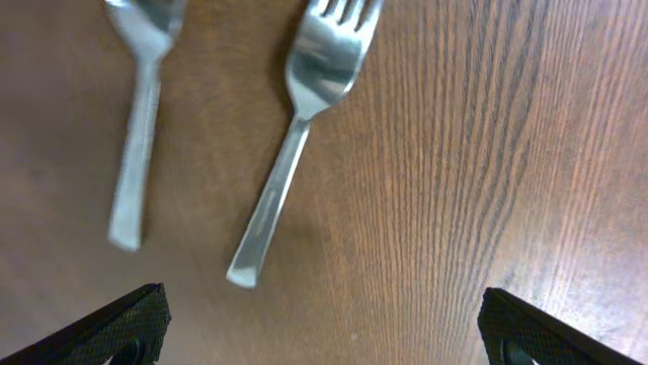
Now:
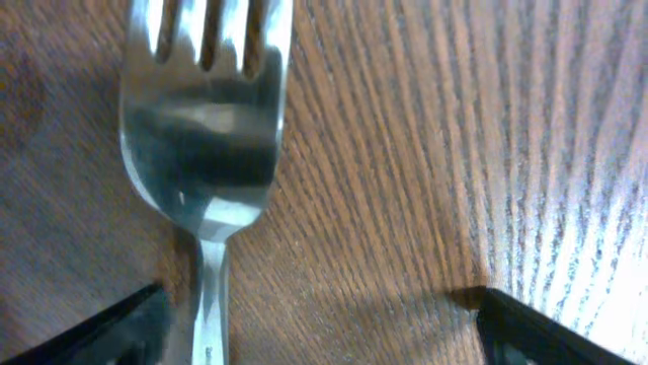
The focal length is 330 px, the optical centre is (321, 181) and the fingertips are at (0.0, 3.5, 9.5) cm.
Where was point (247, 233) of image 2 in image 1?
[319, 121]
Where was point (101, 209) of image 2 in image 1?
[246, 92]
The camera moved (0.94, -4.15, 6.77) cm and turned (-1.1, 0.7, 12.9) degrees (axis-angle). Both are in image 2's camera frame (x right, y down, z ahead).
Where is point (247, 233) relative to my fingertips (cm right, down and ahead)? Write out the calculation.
Same point in image 1: (319, 121)
Lens distortion: small
Corrected for the turn = (319, 121) rotated by (1.1, -0.7, -12.9) degrees = (301, 117)
Parallax in y = 117 - 233 = -116 px
Pixels from centre = 117 - 181 = -64 px
Depth = (focal length * move down - pixels from centre * move ahead) / parallax = (330 * (-4.15) - (-64) * 6.77) / (-116) = (-1369.5 - (-433.28)) / (-116) = -936.22 / (-116) = 8.1 cm
Right of the camera = (x - centre x) * depth / focal length = (247 - 321) * 8.1 / 330 = -1.8 cm
Down from the camera = (y - centre y) * depth / focal length = (233 - 181) * 8.1 / 330 = 1.3 cm
From the fingertips = (right, down, depth) - fingertips = (-1.8, 1.3, 8.1) - (0.0, 3.5, 9.5) = (-1.8, -2.2, -1.4) cm
Would the fingertips close on that exact spot? no
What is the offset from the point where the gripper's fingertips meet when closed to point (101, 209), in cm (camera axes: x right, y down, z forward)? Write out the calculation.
Same point in image 1: (246, 92)
Lens distortion: small
Corrected for the turn = (246, 92) rotated by (1.1, -0.7, -12.9) degrees = (223, 105)
Parallax in x = 223 - 101 = 122 px
Pixels from centre = 223 - 321 = -98 px
Depth = (focal length * move right - pixels from centre * move ahead) / parallax = (330 * 0.94 - (-98) * 6.77) / 122 = (310.2 - (-663.46)) / 122 = 973.66 / 122 = 8.0 cm
Right of the camera = (x - centre x) * depth / focal length = (101 - 321) * 8.0 / 330 = -5.3 cm
Down from the camera = (y - centre y) * depth / focal length = (209 - 181) * 8.0 / 330 = 0.7 cm
From the fingertips = (right, down, depth) - fingertips = (-5.3, 0.7, 8.0) - (0.0, 3.5, 9.5) = (-5.3, -2.8, -1.5) cm
Would the fingertips close on that exact spot? no
